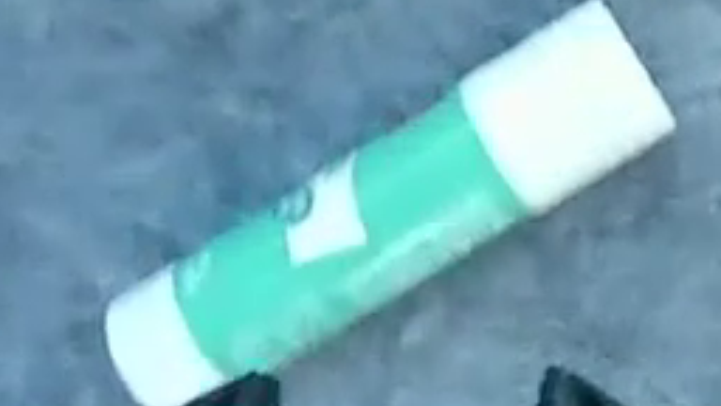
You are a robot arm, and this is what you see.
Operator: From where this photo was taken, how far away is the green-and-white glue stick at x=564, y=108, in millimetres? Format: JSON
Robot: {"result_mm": 161}
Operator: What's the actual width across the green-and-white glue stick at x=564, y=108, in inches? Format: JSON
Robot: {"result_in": 0.8}
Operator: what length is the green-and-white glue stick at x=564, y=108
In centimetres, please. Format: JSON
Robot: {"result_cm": 8.2}
